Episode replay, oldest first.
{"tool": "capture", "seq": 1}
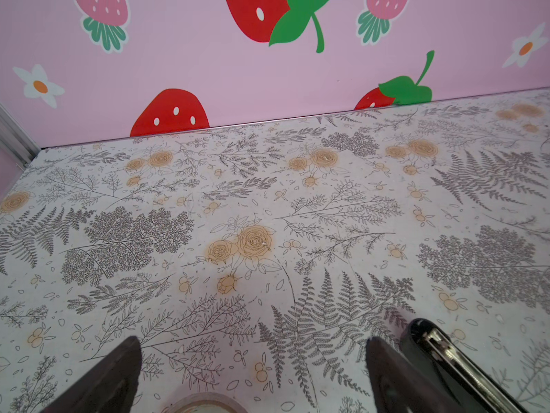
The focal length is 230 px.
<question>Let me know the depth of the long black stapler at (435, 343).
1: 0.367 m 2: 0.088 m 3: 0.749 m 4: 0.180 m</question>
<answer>4</answer>
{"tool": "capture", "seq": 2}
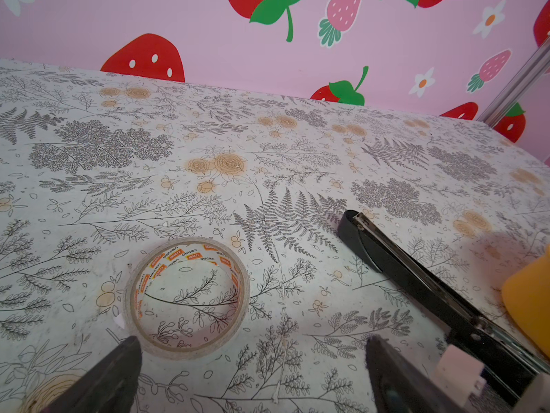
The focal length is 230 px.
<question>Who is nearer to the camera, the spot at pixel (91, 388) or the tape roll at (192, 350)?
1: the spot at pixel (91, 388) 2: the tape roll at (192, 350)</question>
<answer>1</answer>
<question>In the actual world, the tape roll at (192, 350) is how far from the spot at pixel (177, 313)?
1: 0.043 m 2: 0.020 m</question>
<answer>1</answer>
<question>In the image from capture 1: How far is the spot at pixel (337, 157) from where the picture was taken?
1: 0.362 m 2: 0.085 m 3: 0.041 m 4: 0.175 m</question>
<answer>1</answer>
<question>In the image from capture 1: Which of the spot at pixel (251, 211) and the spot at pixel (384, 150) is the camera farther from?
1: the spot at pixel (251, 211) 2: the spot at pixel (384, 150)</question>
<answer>2</answer>
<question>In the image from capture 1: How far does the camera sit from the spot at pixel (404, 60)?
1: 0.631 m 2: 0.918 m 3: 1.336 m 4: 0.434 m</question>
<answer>4</answer>
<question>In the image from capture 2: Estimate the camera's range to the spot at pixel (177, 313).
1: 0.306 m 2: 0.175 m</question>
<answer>2</answer>
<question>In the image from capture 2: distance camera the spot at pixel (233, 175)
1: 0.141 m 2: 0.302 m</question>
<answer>2</answer>
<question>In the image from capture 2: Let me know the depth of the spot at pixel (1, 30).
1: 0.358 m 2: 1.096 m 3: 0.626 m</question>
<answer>1</answer>
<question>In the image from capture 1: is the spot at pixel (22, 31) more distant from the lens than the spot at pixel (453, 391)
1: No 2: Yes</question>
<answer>2</answer>
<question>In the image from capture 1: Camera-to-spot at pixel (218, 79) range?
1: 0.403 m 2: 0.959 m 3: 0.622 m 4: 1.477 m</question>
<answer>1</answer>
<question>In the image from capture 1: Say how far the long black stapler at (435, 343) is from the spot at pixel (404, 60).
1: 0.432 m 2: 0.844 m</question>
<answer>1</answer>
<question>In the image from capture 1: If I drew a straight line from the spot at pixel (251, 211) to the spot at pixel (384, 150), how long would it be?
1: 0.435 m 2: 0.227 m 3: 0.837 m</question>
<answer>2</answer>
